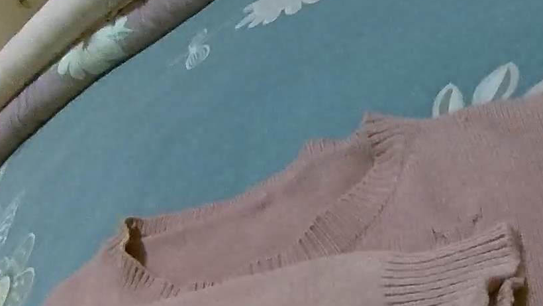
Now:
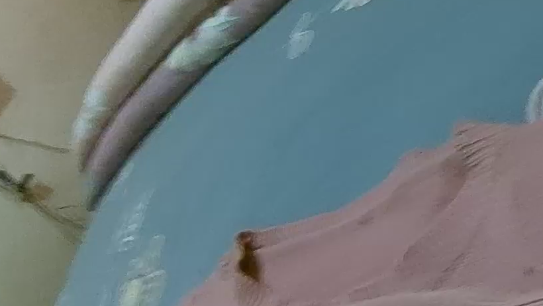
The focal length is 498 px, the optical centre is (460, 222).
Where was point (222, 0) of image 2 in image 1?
[122, 10]
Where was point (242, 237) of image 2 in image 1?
[127, 223]
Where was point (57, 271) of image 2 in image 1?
out of view
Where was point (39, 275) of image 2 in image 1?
out of view
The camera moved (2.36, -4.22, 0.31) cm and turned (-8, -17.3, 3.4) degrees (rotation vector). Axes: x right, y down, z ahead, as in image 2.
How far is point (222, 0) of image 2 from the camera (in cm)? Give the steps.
Match in image 1: (122, 10)
Lens distortion: too large to triangulate
Depth by eye ~ 72.6 cm
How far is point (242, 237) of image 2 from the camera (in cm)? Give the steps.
Match in image 1: (127, 223)
Lens distortion: too large to triangulate
Depth by eye ~ 31.9 cm
